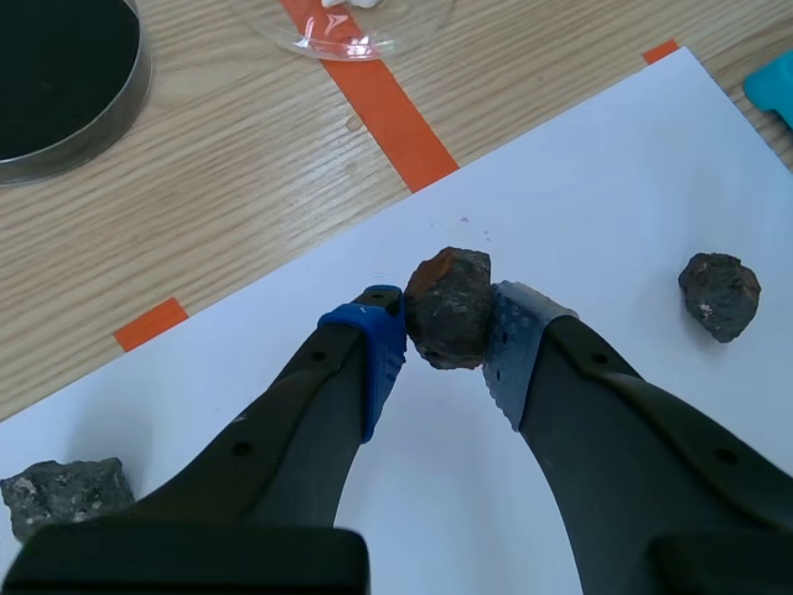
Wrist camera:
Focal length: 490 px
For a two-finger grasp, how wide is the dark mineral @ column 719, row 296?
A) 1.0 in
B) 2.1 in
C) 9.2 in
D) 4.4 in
A
